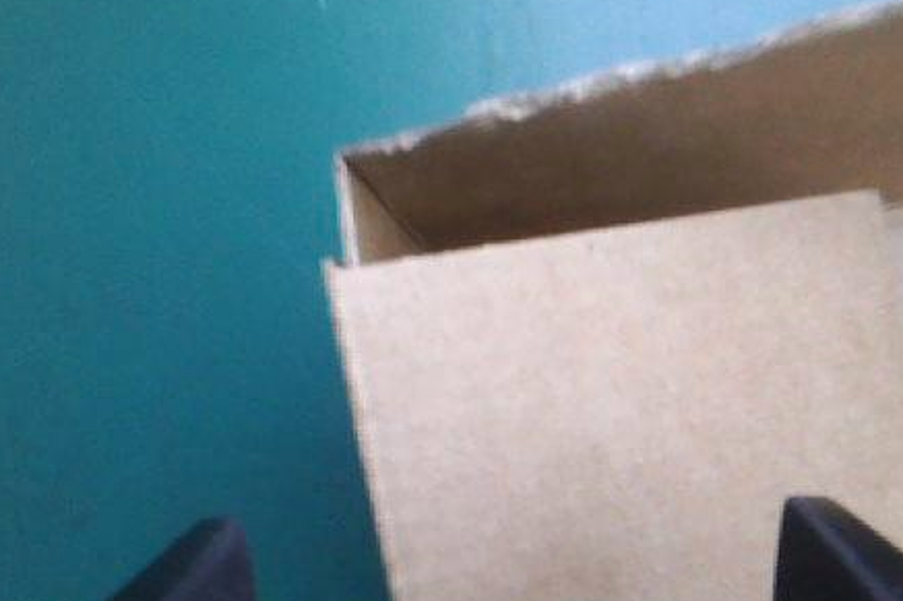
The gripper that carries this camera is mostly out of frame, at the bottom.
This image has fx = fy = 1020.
What left-right shift would put the TCP in line with the box at (649, 302)?
Options: left: 21 mm | right: 21 mm
right: 21 mm
How far to go forward till I'm level with the box at (649, 302)?
Options: 45 mm | 26 mm
45 mm
In the wrist cam, what up/down offset separates the end effector's pointing axis from the box at (649, 302), in mm?
Up: 18 mm.
